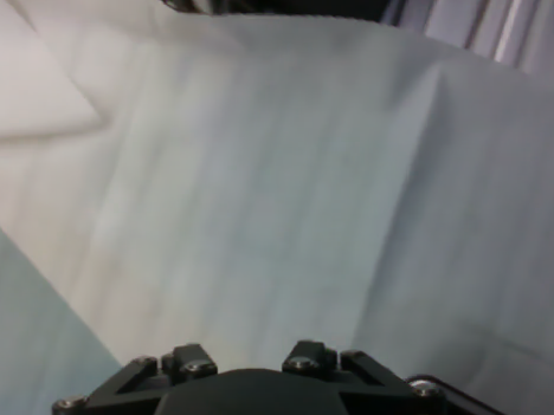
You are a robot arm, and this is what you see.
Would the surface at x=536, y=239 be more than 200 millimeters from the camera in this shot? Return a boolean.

true

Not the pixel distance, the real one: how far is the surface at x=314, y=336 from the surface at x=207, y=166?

151 millimeters

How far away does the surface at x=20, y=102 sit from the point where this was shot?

390 millimeters

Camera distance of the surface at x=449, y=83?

411 millimeters

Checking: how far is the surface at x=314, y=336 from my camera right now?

404 millimeters

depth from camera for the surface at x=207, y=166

402 millimeters

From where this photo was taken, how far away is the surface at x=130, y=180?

399 millimeters

